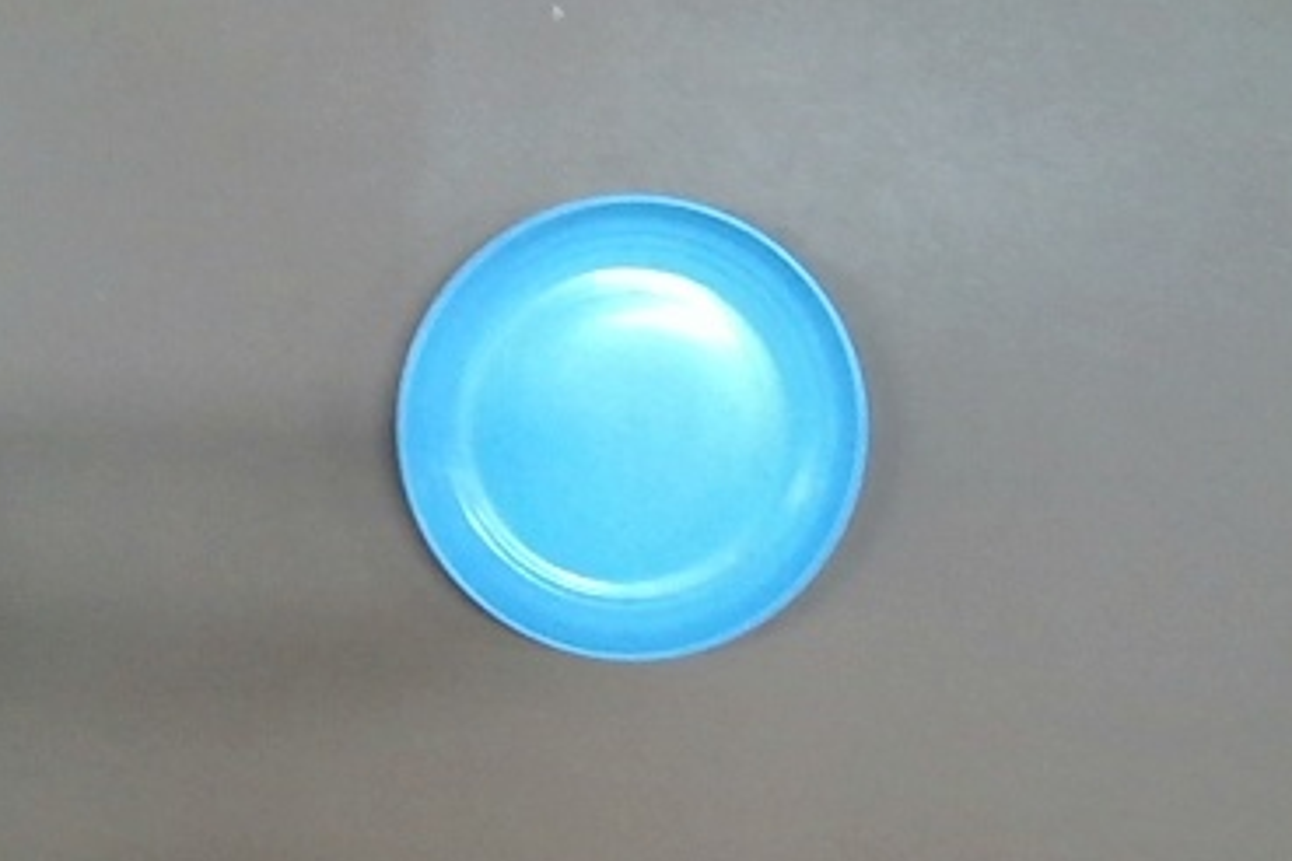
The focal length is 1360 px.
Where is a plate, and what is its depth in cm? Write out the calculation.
Pixel: (631, 428)
Edge pixels: (397, 428), (866, 428)
Apparent span = 866 − 397 = 469 px
Physical span ≈ 19.8 cm
Depth = focal length × physical span ÷ apparent span = 1360 × 19.8 ÷ 469 = 57.4 cm
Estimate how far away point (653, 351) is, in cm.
58.4
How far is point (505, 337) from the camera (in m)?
0.58
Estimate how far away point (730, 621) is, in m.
0.59
